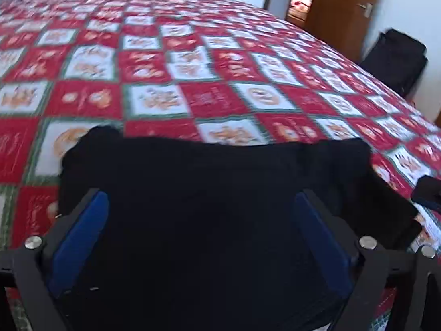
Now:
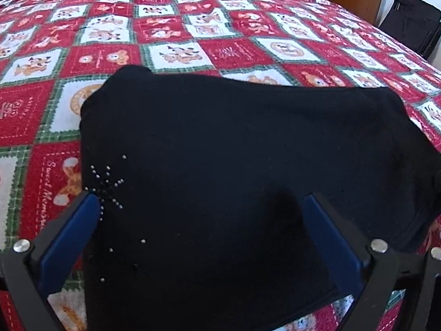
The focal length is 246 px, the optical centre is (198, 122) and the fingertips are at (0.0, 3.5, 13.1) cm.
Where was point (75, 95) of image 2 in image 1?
[59, 138]
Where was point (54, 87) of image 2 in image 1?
[39, 126]
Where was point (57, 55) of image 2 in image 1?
[42, 88]
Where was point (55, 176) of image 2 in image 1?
[40, 220]
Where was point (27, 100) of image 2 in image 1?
[14, 137]
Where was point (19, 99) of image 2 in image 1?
[6, 134]
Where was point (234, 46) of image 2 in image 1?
[213, 92]
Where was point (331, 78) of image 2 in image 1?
[302, 129]
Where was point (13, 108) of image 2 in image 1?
[0, 143]
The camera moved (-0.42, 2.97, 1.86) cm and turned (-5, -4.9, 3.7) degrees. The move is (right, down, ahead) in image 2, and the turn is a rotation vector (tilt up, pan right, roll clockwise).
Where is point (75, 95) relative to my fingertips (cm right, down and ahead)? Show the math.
Match in image 1: (59, 138)
Lens distortion: too large to triangulate
Depth by eye: about 20.9 cm
Right of the camera: about -11.6 cm
Down from the camera: about -2.6 cm
From the fingertips = (right, down, depth) - fingertips = (-11.6, -2.6, 20.9) - (0.0, 3.5, 13.1) = (-11.6, -6.1, 7.8) cm
Between the fingers? no
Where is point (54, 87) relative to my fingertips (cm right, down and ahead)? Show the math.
Match in image 1: (39, 126)
Lens distortion: too large to triangulate
Depth by eye: about 21.5 cm
Right of the camera: about -14.6 cm
Down from the camera: about -3.6 cm
From the fingertips = (right, down, depth) - fingertips = (-14.6, -3.6, 21.5) - (0.0, 3.5, 13.1) = (-14.6, -7.1, 8.4) cm
Between the fingers? no
